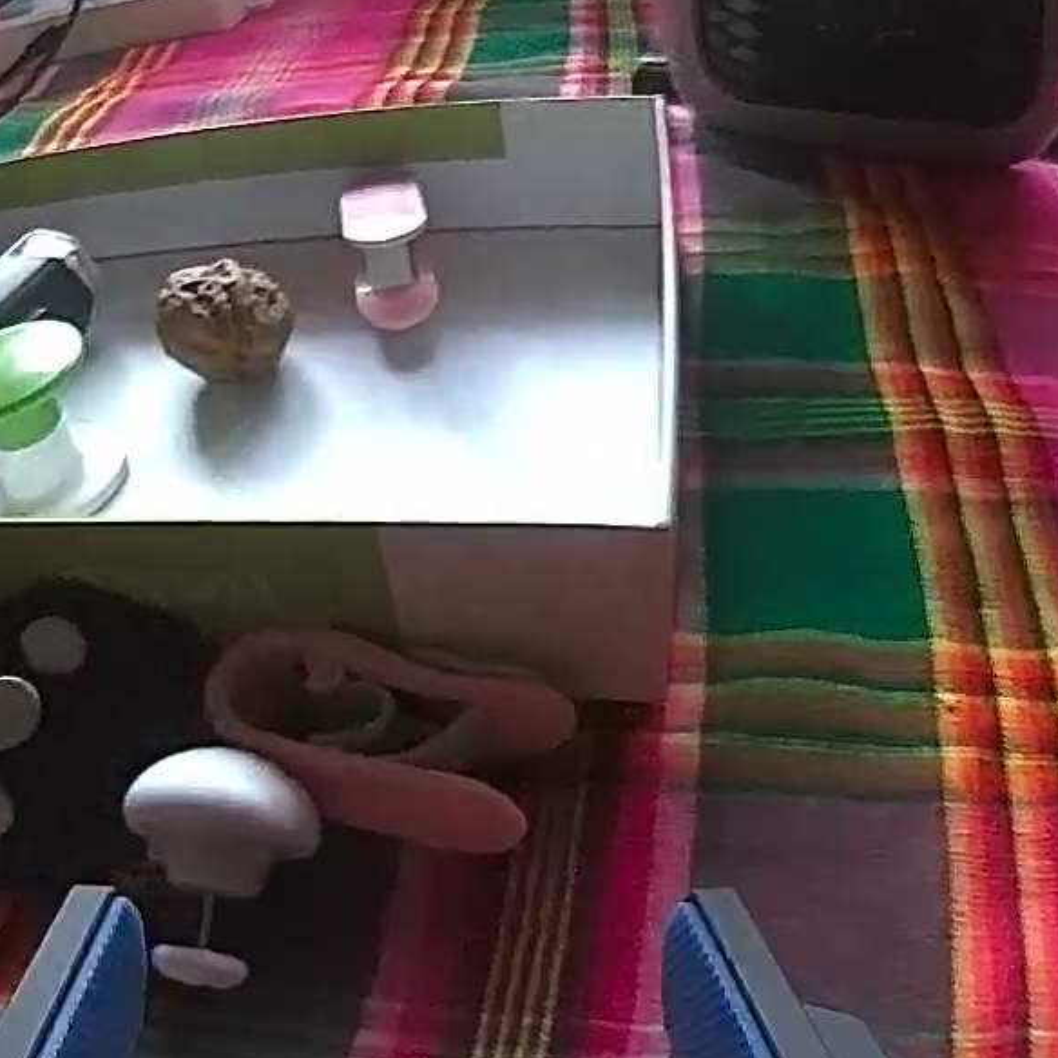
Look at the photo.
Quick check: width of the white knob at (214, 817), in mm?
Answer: 20 mm
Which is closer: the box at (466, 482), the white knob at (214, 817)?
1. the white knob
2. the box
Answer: 1.
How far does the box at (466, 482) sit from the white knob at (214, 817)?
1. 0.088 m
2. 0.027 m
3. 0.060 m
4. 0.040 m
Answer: 1.
